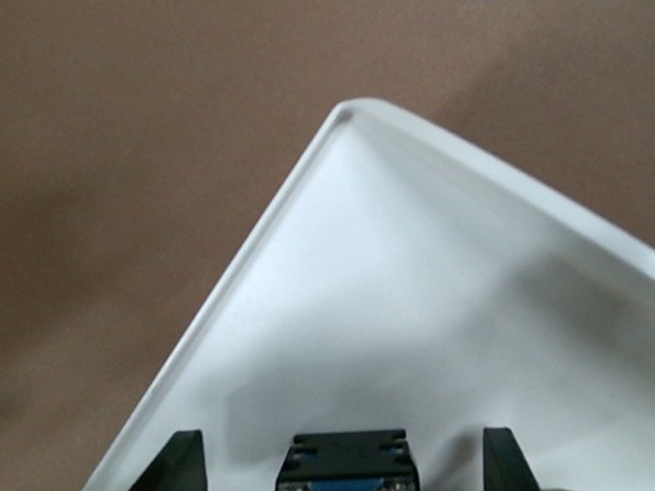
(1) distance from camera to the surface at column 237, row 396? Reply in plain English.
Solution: 17.6cm or so.
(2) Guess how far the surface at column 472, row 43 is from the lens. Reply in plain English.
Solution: It's roughly 22.2cm from the lens.
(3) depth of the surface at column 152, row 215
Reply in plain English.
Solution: About 23.9cm.
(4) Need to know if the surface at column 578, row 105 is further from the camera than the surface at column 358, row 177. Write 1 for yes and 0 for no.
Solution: 1
